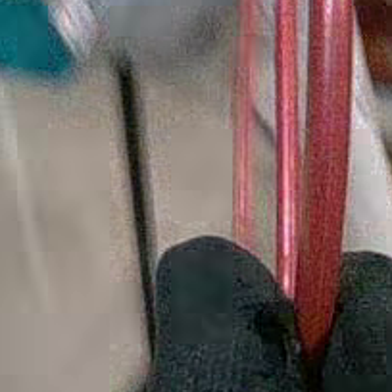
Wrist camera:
How far from the camera would you say the point at 87,8 is?
[A] 89.6 inches [B] 44.4 inches [C] 180.9 inches [D] 22.0 inches
-> [D]
Could you estimate how far the point at 158,381 is from the camera?
[A] 13.9 inches [B] 4.7 inches [C] 8.1 inches [D] 2.8 inches
-> [D]
what depth is the point at 279,327 at
[A] 5.5 inches [B] 2.9 inches [C] 1.5 inches
-> [B]
Along the viewing direction, how far away is the point at 243,329?
[A] 1.7 inches [B] 1.1 inches [C] 2.8 inches [D] 4.6 inches
-> [C]
What is the distance between the camera and the point at 279,340?
[A] 1.4 inches [B] 2.8 inches [C] 2.0 inches
-> [B]
What's the distance from my viewpoint to the point at 266,362?
[A] 2.7 inches [B] 1.8 inches
-> [A]
Could you work out the distance between the point at 87,8 and the point at 279,327?
[A] 20.2 inches [B] 35.6 inches [C] 11.5 inches [D] 6.5 inches
-> [A]
